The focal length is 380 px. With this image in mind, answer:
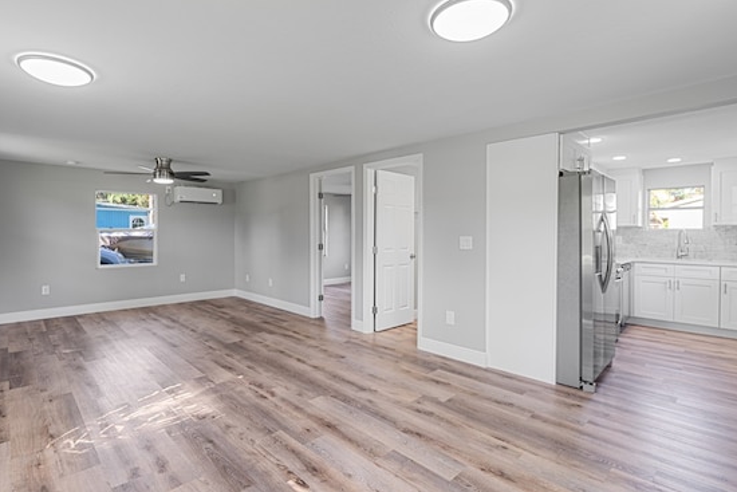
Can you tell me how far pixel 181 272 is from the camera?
7036 mm

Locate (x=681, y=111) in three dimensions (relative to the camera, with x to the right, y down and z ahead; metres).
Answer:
(2.19, -0.94, 2.75)

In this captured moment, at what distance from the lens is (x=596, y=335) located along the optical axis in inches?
136

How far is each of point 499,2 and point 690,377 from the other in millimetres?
3803

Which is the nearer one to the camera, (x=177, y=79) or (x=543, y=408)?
(x=177, y=79)

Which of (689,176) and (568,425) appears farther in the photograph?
(689,176)

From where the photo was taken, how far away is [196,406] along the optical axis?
282cm

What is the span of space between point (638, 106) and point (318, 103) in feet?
7.78

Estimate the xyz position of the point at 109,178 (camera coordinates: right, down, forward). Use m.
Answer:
(-4.34, -1.12, 6.11)

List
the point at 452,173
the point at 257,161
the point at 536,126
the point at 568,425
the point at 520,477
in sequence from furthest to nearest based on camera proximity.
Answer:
the point at 257,161
the point at 452,173
the point at 536,126
the point at 568,425
the point at 520,477

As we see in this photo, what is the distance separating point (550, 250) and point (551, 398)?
123 cm

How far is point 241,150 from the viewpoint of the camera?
4.62 metres

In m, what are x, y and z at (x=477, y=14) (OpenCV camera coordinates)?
(0.48, -1.04, 1.70)

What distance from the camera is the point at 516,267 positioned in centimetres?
359

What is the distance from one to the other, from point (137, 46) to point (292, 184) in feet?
14.2

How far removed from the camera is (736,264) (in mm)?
4859

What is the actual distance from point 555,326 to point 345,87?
8.72 ft

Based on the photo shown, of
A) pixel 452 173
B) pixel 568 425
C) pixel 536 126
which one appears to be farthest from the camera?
pixel 452 173

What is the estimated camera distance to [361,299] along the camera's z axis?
5129 mm

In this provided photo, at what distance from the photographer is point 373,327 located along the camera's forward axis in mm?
5074

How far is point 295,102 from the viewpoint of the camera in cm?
287

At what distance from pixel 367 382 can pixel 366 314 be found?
5.66ft

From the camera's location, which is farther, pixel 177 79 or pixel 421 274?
pixel 421 274
